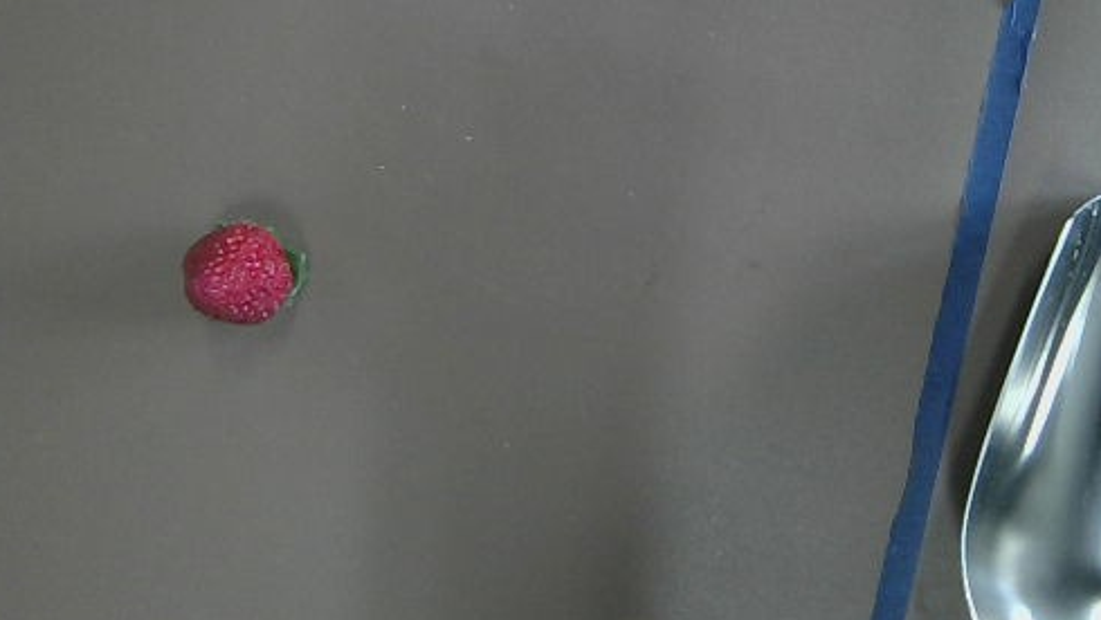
Sharing only one half of the picture, left or right, which half would mostly show the strawberry at pixel 241,277?
left

Would the strawberry at pixel 241,277 get closer to the centre if the camera's view shifted left?
yes

